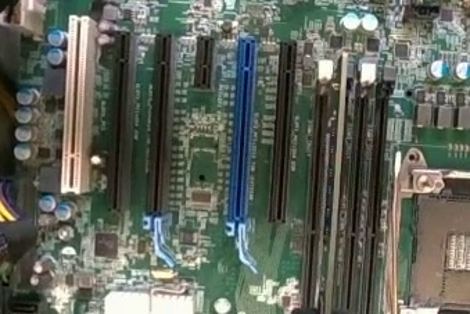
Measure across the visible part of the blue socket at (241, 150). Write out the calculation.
Physical size ≈ 10.7 cm
Edge pixels: (241, 258), (243, 36)
Apparent size = sqrt((243 - 241)^2 + (258 - 36)^2) = 222 px
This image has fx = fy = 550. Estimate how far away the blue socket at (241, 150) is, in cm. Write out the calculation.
Depth = focal length * physical size / apparent size = 550 * 10.7 / 222 = 26.5 cm
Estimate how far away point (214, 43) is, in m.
0.265
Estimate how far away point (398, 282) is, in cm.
28.1
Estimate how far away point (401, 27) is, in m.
0.275
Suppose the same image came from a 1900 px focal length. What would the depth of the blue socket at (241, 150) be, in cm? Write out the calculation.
Depth = focal length * physical size / apparent size = 1900 * 10.7 / 222 = 91.6 cm
